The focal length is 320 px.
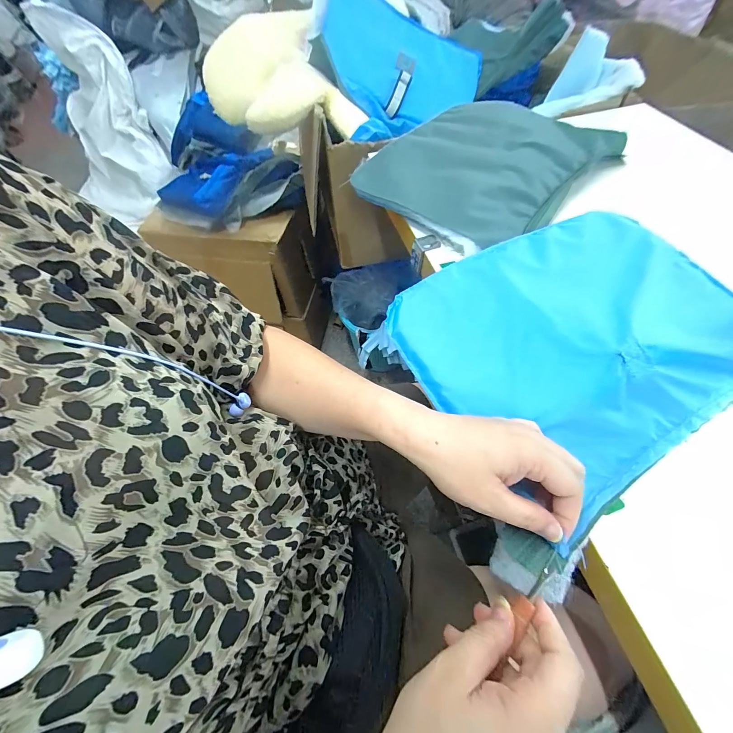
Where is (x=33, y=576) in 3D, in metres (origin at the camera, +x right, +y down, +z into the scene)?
(-0.136, 0.085, 0.130)

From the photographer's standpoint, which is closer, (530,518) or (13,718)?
(13,718)

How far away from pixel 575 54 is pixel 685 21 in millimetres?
1678

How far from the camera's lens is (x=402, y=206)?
409 mm

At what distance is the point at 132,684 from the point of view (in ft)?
0.419

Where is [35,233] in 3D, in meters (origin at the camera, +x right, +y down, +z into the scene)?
(-0.175, -0.070, 0.169)

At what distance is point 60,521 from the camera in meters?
0.140

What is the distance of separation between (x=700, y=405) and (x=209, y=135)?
1.144 meters

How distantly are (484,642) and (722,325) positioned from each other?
35.1cm

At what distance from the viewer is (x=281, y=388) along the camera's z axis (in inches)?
11.66

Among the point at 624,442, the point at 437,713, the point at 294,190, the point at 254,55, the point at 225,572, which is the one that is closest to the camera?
the point at 437,713

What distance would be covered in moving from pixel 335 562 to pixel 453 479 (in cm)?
13.7

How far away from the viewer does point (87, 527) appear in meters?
0.146

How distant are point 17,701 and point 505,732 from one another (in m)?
0.187

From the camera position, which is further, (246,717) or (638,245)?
(638,245)

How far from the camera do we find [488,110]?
526 millimetres

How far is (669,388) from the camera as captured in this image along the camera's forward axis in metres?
0.267

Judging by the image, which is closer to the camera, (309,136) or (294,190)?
(309,136)

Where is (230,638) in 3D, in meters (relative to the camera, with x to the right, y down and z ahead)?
(-0.070, 0.141, 0.165)

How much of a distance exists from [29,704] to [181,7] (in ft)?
8.022

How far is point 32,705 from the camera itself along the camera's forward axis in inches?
4.16

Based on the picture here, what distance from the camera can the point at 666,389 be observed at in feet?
0.876

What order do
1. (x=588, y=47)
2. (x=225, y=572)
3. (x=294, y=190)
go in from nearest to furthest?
(x=225, y=572) → (x=588, y=47) → (x=294, y=190)
